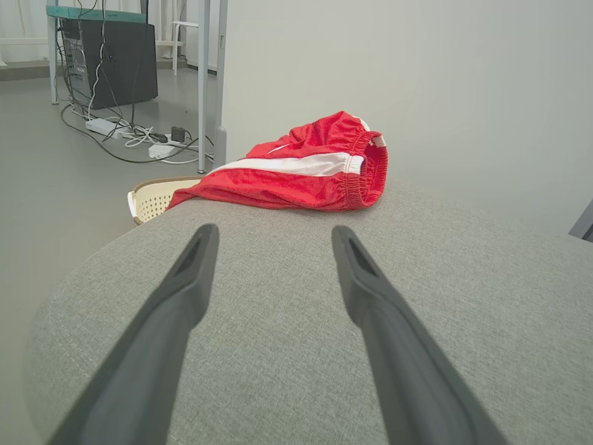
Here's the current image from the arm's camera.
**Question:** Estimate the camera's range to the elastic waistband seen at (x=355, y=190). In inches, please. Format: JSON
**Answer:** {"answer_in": 13.2}

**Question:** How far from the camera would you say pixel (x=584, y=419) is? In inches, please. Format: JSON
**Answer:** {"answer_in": 7.5}

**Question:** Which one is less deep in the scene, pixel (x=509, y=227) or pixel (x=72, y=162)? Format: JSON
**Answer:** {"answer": "pixel (x=509, y=227)"}

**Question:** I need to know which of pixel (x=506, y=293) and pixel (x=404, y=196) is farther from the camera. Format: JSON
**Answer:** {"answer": "pixel (x=404, y=196)"}

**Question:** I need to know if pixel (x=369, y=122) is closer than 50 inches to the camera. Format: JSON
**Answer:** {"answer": true}

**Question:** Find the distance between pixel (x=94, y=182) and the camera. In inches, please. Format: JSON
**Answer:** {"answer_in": 46.1}

